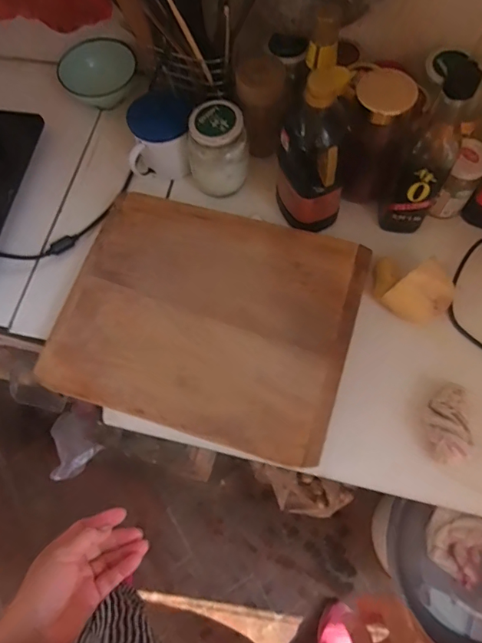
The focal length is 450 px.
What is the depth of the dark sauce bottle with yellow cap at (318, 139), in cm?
56.6
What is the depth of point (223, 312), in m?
0.580
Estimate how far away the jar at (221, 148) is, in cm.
65.1
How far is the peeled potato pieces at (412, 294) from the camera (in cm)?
60.6
